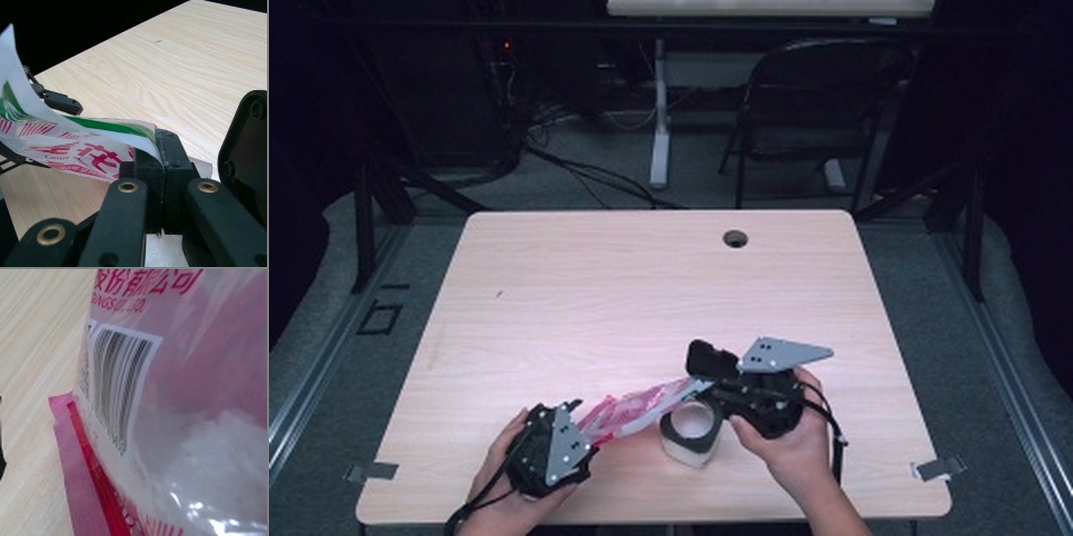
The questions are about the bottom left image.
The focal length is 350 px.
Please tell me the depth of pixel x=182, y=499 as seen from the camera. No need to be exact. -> ~3in
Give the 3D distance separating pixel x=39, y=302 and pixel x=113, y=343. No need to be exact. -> ~7in
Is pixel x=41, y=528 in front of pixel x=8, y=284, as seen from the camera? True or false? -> True
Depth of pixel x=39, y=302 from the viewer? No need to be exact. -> ~10in
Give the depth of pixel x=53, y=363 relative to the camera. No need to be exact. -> ~8in
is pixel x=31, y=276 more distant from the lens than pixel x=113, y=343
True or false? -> True
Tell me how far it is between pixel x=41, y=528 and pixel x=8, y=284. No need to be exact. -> ~8in
